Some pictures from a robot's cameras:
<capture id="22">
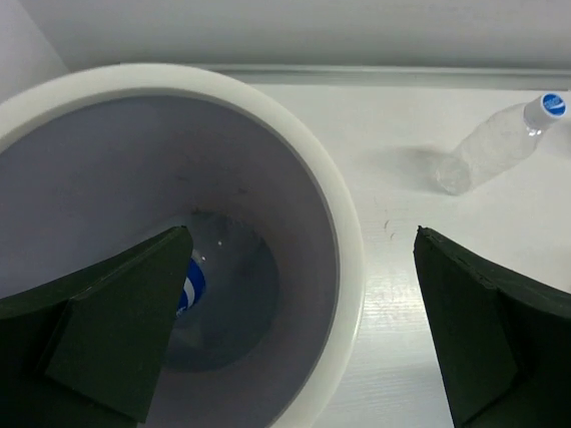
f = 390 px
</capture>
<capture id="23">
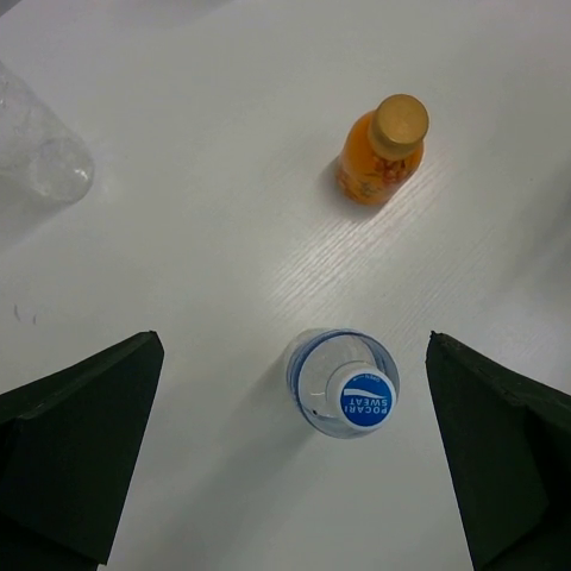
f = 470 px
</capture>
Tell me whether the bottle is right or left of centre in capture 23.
right
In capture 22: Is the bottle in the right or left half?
right
